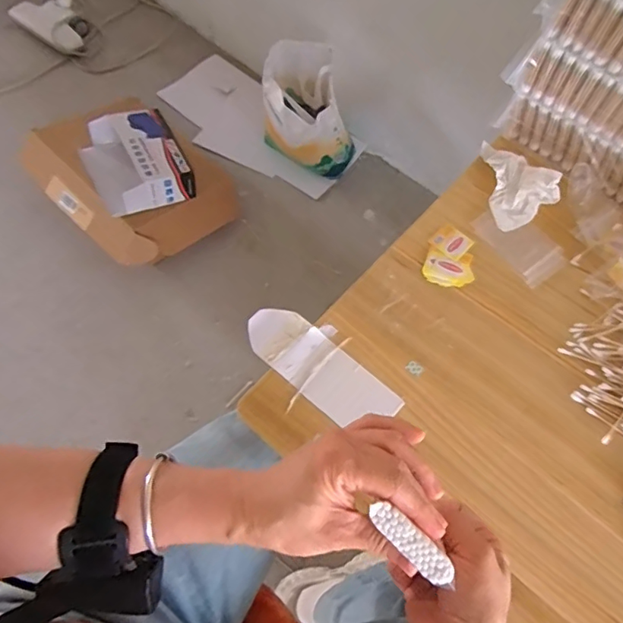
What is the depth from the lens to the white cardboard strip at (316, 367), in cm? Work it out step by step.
Edge pixels: (261, 309), (389, 416)
True size across the line of sight ≈ 18.7 cm
Size in the image = √((389 - 261)² + (416 - 309)²) = 167 px
Focal length ≈ 500 px
Depth = focal length · true size / size in the image = 500 · 18.7 / 167 = 56.0 cm
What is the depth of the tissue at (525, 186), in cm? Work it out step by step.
Edge pixels: (507, 150), (507, 232)
True size across the line of sight ≈ 11.1 cm
Size in the image = 232 - 150 = 82 px
Depth = focal length · true size / size in the image = 500 · 11.1 / 82 = 67.7 cm
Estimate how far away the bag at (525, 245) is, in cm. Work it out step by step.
Edge pixels: (484, 211), (550, 277)
True size across the line of sight ≈ 12.4 cm
Size in the image = √((550 - 484)² + (277 - 211)²) = 93 px
Depth = focal length · true size / size in the image = 500 · 12.4 / 93 = 66.7 cm
